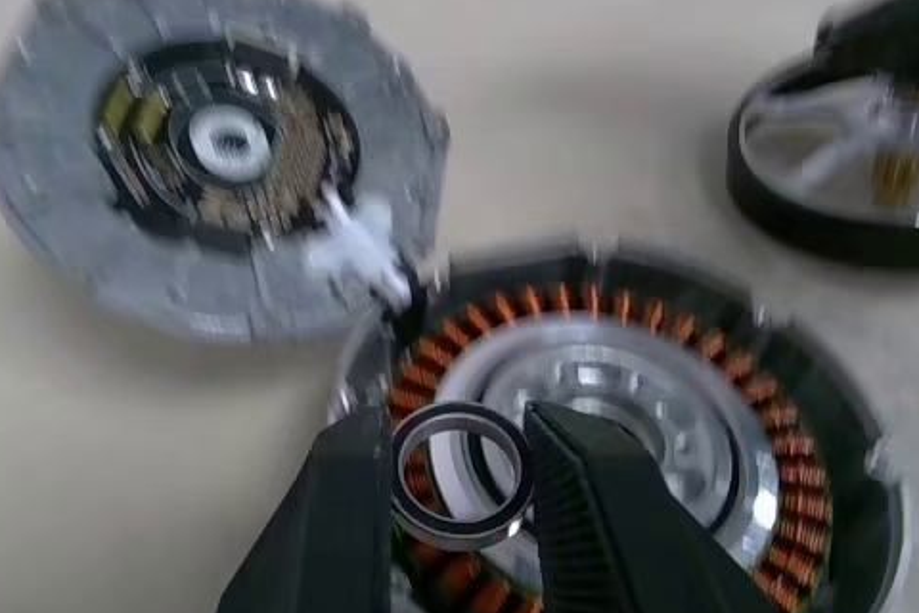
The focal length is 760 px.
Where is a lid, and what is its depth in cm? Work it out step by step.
Position in the image: (175, 113)
Edge pixels: (0, 63), (431, 241)
Size in the image = √((431 - 0)² + (241 - 63)²) = 466 px
True size ≈ 8.6 cm
Distance from the camera = focal length × true size / size in the image = 760 × 8.6 / 466 = 14.0 cm
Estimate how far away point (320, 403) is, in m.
0.158
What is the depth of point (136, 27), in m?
0.148
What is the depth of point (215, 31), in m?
0.154
